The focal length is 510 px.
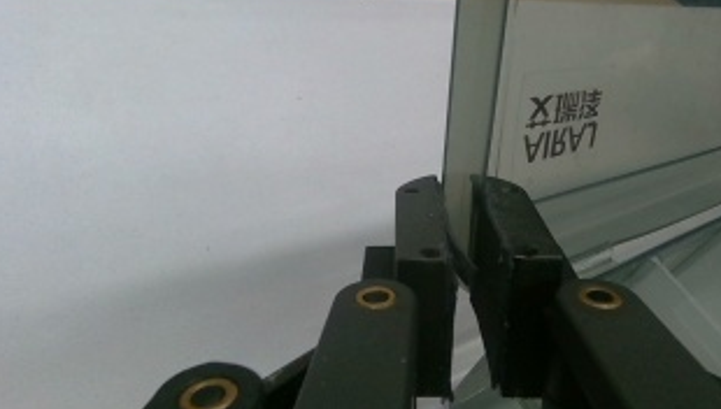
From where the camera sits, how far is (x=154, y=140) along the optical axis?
160 millimetres

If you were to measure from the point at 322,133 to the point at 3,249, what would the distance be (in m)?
0.10

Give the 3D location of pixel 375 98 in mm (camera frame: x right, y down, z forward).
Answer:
(7, -43, 204)

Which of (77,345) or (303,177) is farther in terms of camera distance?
(303,177)

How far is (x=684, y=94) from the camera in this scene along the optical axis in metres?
0.16

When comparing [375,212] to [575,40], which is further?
[375,212]

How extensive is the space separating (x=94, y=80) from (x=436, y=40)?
153mm

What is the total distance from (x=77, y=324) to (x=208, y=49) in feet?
0.39

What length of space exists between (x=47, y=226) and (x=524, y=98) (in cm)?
12.0

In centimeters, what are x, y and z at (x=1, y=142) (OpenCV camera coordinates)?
(-9.7, -1.7, 14.5)

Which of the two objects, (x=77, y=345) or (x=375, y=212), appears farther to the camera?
(x=375, y=212)

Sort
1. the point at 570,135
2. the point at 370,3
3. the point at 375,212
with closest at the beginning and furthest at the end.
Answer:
the point at 570,135 → the point at 375,212 → the point at 370,3

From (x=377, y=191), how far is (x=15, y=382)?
106mm

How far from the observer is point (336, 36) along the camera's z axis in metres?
0.23

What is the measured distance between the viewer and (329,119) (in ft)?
0.62

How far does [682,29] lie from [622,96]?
0.116 feet

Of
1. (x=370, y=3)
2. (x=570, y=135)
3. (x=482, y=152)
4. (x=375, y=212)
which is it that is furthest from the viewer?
(x=370, y=3)

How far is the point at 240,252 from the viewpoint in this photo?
0.14m

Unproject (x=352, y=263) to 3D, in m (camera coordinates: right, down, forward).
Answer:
(-0.002, 0.017, 0.146)

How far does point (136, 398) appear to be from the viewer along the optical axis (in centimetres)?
10.9

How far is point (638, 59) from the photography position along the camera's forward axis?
0.14m

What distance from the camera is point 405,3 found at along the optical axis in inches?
10.63

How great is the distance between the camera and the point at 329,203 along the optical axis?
0.16 metres
